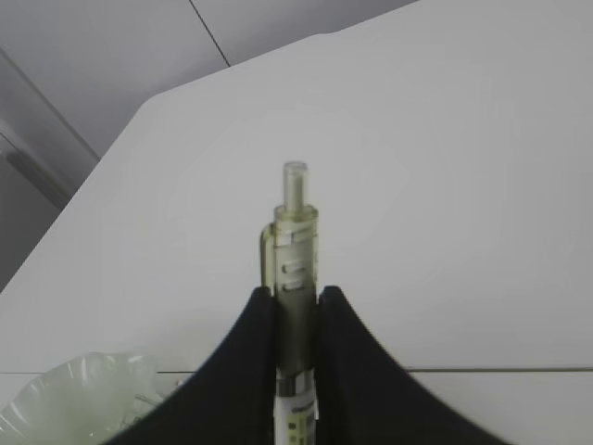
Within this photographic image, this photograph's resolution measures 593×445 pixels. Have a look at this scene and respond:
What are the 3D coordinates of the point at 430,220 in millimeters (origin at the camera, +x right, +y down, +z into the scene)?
(109, 13, 376)

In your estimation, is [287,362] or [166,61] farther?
[166,61]

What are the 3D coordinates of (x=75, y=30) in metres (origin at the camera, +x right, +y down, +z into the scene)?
(-0.454, -0.355, 0.933)

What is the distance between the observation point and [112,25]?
91.6 cm

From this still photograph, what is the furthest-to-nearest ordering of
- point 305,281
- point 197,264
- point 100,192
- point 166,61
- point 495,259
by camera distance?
1. point 166,61
2. point 100,192
3. point 197,264
4. point 495,259
5. point 305,281

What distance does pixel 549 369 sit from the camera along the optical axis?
0.848 feet

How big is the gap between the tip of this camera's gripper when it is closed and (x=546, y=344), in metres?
0.215

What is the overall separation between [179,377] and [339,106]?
1.208ft

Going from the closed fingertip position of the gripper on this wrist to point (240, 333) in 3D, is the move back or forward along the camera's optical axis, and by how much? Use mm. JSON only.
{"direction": "back", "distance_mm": 29}

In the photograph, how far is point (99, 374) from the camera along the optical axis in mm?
362

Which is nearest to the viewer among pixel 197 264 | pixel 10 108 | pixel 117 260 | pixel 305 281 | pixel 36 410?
pixel 305 281

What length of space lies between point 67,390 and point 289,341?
1.098ft

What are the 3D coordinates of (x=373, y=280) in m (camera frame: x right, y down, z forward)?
(0.059, 0.060, 0.359)

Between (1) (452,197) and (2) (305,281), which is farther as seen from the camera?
(1) (452,197)

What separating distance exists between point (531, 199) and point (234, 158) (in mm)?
378

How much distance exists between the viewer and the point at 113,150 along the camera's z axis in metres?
0.862

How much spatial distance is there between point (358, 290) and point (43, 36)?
0.928m

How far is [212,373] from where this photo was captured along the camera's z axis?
79 millimetres

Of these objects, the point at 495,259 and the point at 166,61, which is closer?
the point at 495,259

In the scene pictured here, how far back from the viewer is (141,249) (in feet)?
1.820

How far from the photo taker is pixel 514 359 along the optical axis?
0.271 metres

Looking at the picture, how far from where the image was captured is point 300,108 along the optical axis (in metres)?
0.624

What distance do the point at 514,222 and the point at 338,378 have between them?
301 mm

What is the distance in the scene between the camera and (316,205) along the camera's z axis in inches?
18.08

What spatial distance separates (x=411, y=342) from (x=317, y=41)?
1.956 feet

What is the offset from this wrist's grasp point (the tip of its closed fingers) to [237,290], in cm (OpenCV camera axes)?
(-5.6, 5.4, 30.2)

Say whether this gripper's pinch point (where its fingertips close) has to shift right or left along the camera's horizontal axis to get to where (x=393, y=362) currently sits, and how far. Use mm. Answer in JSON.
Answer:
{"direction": "right", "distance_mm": 18}
